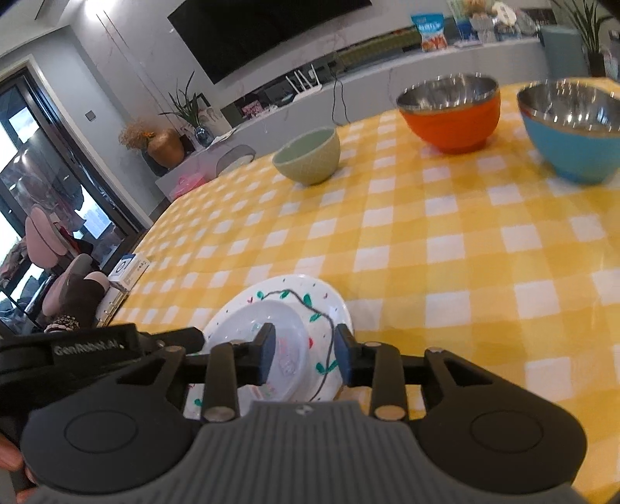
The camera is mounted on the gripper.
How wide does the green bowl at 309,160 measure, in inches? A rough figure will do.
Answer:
I'd estimate 3 in.
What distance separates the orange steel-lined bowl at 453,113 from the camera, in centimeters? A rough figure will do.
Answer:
Depth: 22 cm.
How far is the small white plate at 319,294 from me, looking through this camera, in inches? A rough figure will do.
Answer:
About 8 in from the camera.
